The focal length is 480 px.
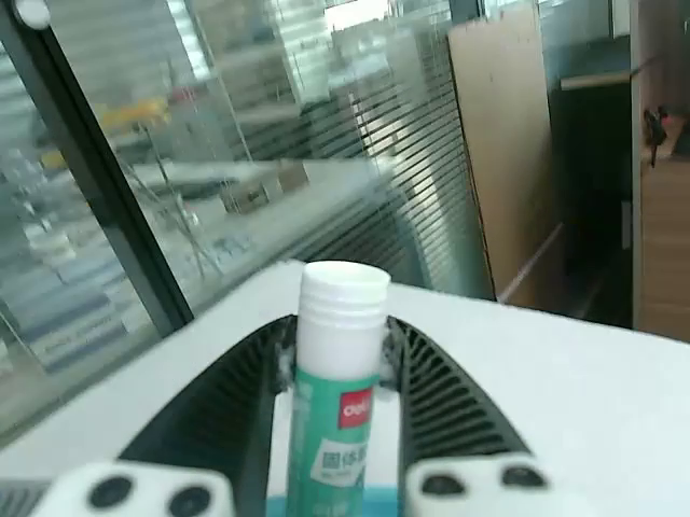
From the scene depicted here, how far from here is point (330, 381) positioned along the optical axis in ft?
0.400

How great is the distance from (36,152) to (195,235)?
0.276 meters

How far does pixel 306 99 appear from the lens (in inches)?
39.62

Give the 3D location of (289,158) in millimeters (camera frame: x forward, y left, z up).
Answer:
(1001, 136, 207)

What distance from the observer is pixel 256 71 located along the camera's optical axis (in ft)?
2.994

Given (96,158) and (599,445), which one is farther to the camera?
(96,158)

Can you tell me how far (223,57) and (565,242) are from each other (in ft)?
5.744

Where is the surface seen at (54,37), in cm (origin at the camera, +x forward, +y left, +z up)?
(62.8, 38.9, 28.7)

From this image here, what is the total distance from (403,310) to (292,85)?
0.532 metres

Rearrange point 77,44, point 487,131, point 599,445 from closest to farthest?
point 599,445 → point 77,44 → point 487,131

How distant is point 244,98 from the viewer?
0.903 m

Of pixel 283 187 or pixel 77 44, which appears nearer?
pixel 77 44

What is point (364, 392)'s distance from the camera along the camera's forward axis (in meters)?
0.125

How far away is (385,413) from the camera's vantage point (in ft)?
1.790

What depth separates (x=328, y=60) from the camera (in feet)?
3.382

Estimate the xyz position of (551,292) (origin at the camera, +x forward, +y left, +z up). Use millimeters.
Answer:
(2115, -851, -145)

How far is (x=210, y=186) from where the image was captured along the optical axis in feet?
2.912

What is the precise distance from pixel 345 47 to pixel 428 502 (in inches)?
43.55

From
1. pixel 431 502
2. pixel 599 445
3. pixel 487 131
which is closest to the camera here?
pixel 431 502

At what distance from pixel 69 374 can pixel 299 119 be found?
2.052ft

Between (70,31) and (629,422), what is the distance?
0.835 m

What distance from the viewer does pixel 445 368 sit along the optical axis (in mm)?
110

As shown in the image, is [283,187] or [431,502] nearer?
[431,502]
